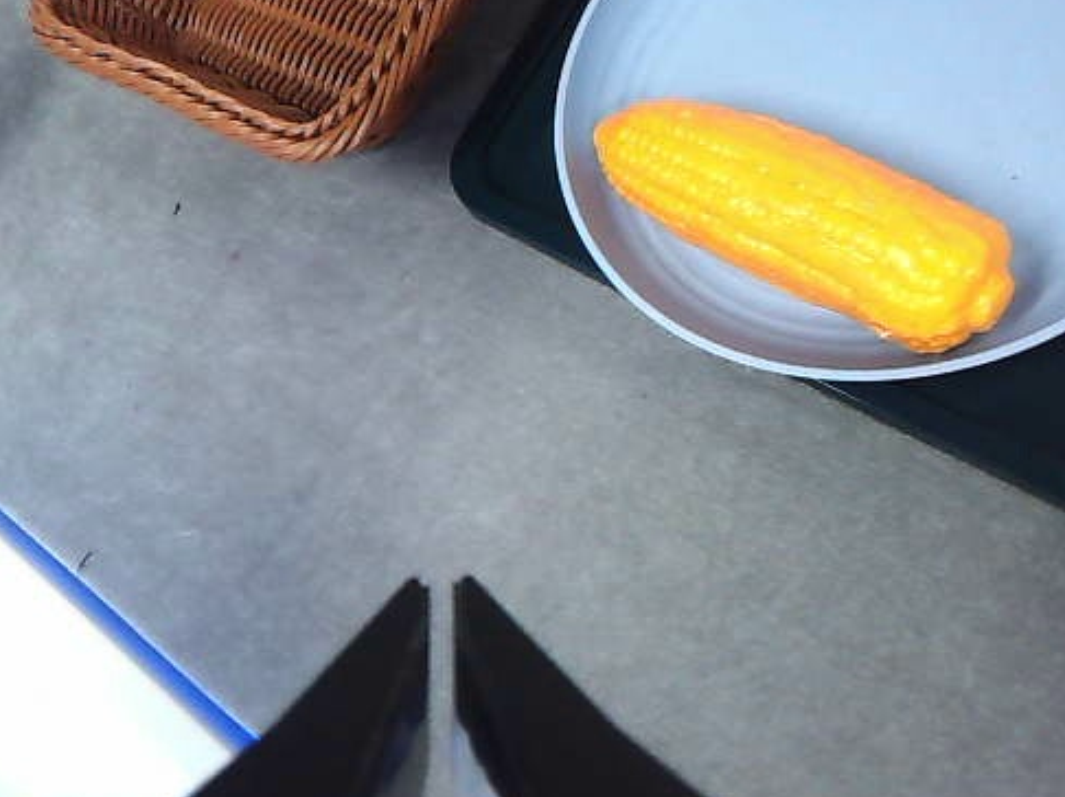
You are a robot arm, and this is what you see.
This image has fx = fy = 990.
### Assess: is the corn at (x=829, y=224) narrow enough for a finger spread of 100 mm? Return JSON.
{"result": true}

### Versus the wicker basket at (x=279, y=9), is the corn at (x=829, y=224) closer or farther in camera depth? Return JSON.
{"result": "closer"}

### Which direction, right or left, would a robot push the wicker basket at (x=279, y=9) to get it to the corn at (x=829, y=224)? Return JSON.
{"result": "right"}

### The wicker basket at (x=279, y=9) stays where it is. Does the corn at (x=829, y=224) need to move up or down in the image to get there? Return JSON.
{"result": "up"}

